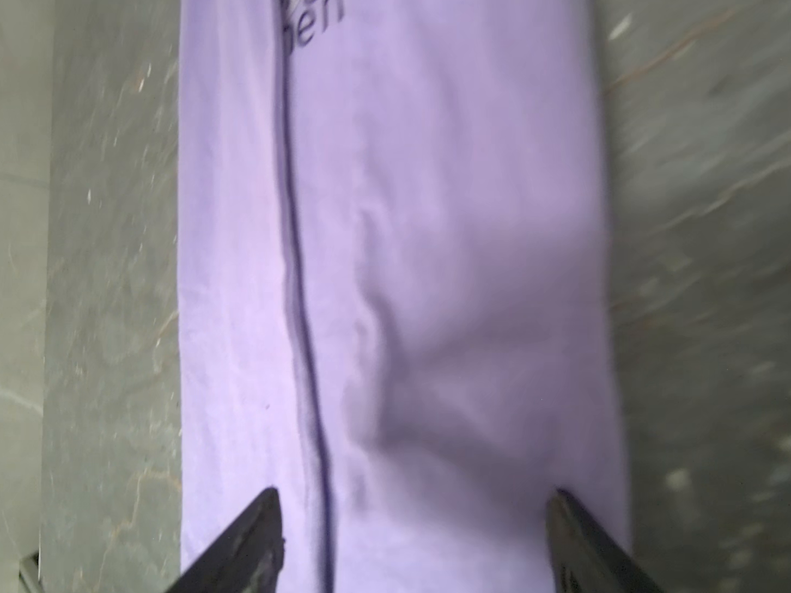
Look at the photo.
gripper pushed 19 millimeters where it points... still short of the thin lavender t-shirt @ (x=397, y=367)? Yes
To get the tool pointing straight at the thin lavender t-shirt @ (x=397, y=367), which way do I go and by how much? 6 millimeters to the left and 14 millimeters up
